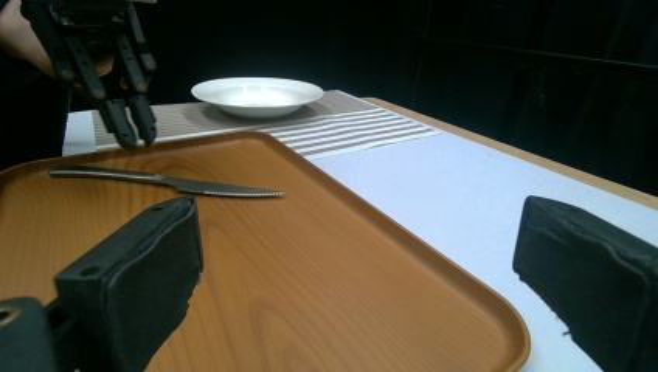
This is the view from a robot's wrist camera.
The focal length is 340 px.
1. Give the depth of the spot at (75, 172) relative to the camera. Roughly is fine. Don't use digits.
Thirty-three centimetres.
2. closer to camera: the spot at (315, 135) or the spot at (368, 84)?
The spot at (315, 135).
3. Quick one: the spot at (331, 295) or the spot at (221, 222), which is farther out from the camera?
The spot at (221, 222).
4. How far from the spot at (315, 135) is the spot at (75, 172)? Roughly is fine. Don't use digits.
Twenty-eight centimetres.
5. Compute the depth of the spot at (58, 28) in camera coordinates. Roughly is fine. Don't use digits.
Twenty-five centimetres.
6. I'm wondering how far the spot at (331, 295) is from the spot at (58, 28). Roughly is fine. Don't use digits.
Twenty-eight centimetres.
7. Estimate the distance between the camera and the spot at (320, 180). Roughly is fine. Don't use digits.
Thirty-four centimetres.
